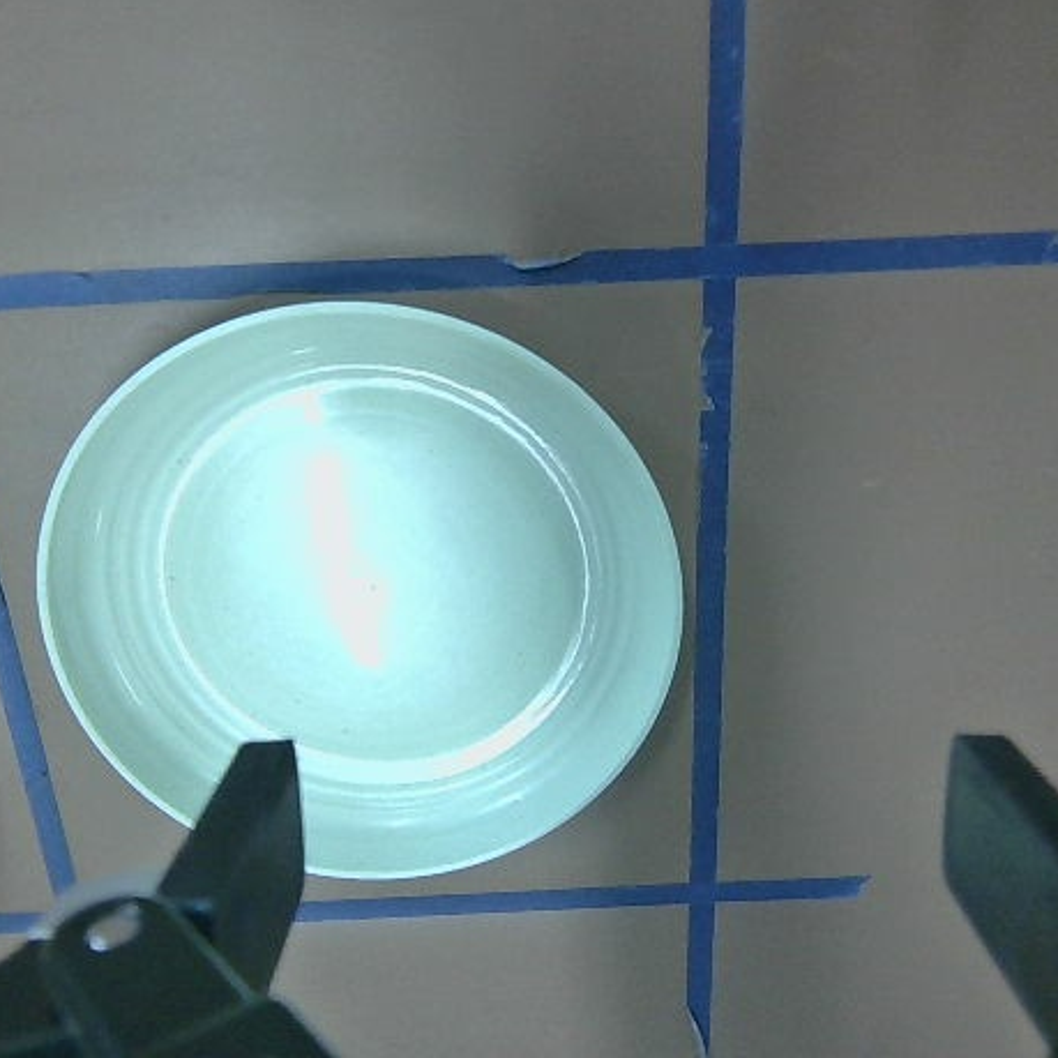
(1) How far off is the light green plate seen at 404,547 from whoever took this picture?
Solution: The camera is 34.5 cm from the light green plate seen at 404,547.
